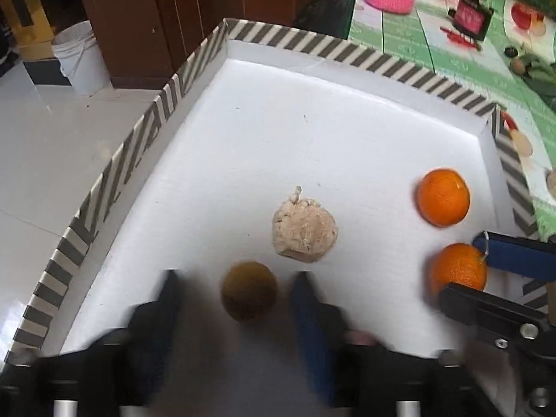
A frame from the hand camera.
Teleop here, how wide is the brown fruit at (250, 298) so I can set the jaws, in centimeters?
2.2

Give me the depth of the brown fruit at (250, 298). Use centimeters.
11.1

